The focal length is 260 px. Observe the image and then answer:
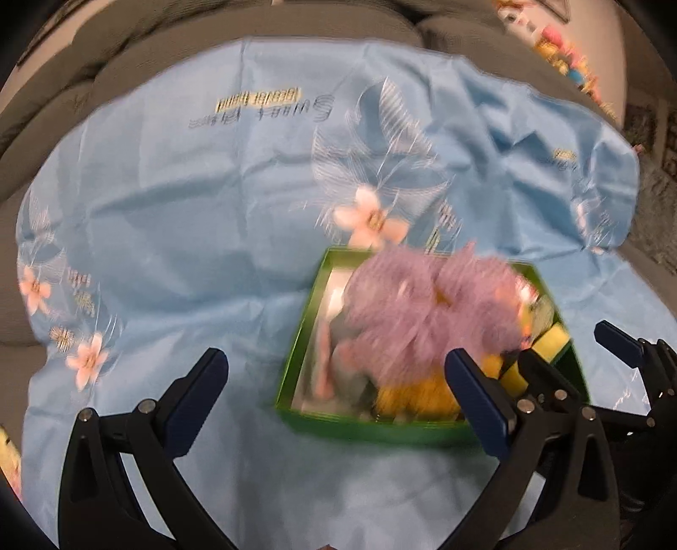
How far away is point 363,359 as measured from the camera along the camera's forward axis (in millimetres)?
146

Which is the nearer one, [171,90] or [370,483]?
[370,483]

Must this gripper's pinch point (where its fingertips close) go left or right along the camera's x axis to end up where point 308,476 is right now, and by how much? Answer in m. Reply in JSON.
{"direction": "left", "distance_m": 0.026}

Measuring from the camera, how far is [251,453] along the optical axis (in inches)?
7.35

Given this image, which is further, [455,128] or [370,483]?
[455,128]

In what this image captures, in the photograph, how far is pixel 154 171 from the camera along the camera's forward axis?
0.754 feet

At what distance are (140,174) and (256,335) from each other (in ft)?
0.810

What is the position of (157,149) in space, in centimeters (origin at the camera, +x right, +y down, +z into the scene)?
(-21.6, -15.0, 22.3)

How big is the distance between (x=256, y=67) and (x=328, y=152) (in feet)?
0.514

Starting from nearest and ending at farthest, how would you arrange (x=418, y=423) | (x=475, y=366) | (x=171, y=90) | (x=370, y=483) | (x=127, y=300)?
(x=475, y=366) → (x=418, y=423) → (x=370, y=483) → (x=171, y=90) → (x=127, y=300)

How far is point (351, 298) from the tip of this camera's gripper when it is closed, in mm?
35

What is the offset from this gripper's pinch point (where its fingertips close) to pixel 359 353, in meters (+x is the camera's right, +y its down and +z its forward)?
(0.012, 0.011, 0.018)

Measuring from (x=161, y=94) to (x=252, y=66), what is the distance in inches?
4.88

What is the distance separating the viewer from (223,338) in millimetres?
280

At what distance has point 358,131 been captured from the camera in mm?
261

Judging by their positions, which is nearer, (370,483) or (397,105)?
(370,483)

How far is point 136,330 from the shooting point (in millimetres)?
303

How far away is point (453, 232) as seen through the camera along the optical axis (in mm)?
358

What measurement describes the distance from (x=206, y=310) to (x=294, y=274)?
0.137 metres

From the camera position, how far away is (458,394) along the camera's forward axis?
8.9cm

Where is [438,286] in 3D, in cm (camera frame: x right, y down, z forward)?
(6.0, 0.6, 15.1)

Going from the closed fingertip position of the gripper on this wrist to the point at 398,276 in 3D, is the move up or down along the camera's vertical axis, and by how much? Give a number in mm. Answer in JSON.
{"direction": "up", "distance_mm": 35}

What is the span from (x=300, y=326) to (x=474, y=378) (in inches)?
6.23

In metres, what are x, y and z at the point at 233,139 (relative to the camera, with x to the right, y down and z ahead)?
(-0.118, -0.152, 0.243)

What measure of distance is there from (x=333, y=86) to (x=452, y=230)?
0.257 metres

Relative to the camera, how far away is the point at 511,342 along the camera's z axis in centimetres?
13.9

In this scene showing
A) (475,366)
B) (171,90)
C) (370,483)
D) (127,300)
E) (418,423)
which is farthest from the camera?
(127,300)
